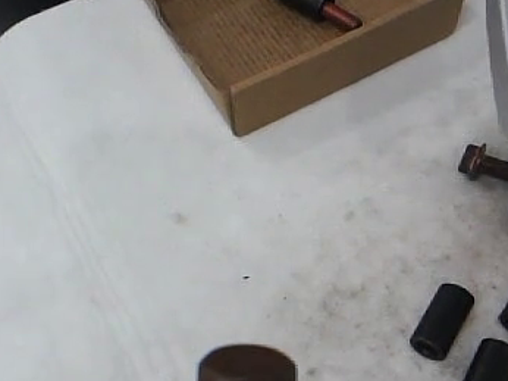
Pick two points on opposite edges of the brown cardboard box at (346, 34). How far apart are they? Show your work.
Real span ≈ 17.2 cm
Edge pixels: (171, 34), (448, 34)
Apparent span = 448 - 171 = 277 px
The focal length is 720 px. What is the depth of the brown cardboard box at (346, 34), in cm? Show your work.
Depth = focal length · real span / apparent span = 720 · 17.2 / 277 = 44.7 cm
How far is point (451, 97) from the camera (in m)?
0.42
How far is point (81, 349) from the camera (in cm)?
36.6
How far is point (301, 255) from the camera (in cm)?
37.8
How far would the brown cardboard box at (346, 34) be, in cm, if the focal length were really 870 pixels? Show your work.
Depth = focal length · real span / apparent span = 870 · 17.2 / 277 = 54.0 cm
